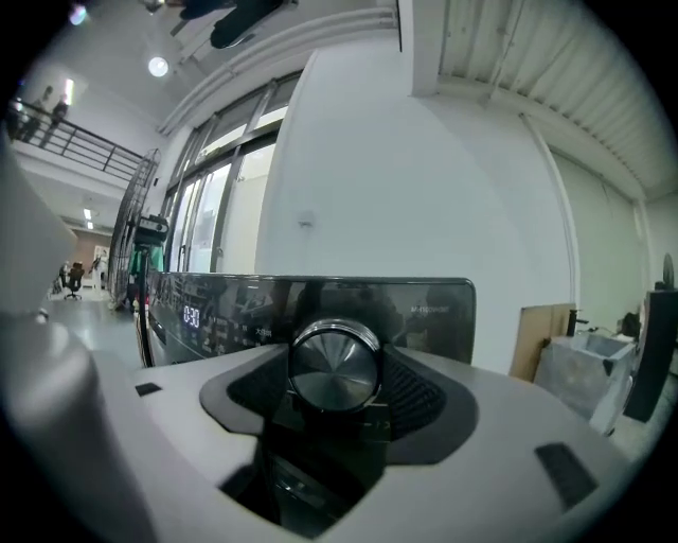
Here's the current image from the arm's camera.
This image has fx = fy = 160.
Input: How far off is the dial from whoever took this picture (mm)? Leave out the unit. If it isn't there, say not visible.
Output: 89
